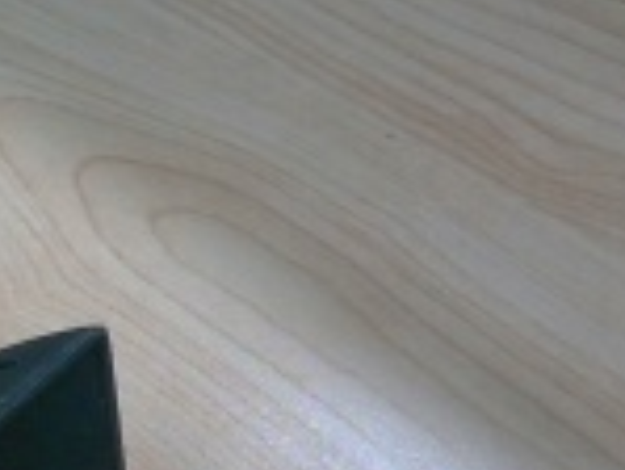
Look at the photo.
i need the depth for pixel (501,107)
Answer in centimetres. 15.8
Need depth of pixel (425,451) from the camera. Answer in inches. 4.4
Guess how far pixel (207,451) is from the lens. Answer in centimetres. 11.6
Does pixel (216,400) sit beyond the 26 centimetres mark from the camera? no
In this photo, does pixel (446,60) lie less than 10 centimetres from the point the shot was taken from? no
